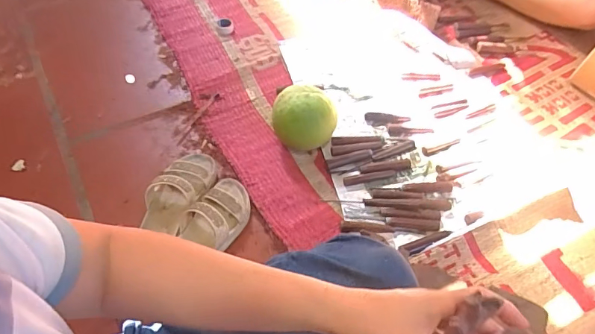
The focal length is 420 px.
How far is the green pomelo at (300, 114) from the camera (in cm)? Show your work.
Endpoints: (304, 84), (304, 152)
Physical size: about 14.5 cm
Apparent size = 152 - 84 = 68 px
Distance = focal length * physical size / apparent size = 420 * 14.5 / 68 = 89.6 cm
